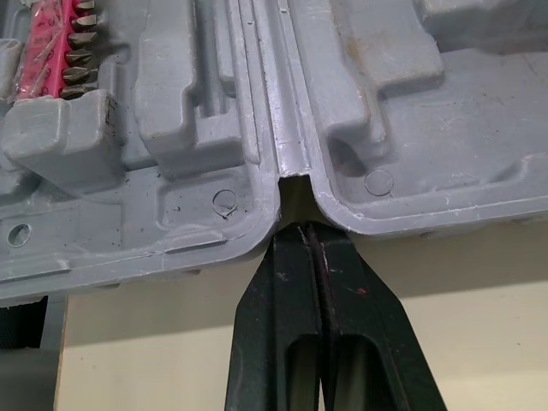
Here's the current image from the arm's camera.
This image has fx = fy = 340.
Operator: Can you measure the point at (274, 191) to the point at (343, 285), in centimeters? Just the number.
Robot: 3.3
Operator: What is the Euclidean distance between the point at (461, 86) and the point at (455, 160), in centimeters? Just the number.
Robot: 2.5
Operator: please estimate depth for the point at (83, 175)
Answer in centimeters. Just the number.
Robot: 10.7
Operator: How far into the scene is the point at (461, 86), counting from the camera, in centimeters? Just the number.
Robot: 10.5
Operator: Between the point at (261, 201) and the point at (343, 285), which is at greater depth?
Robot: point at (261, 201)
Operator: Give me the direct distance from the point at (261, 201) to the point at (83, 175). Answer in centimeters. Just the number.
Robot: 6.2
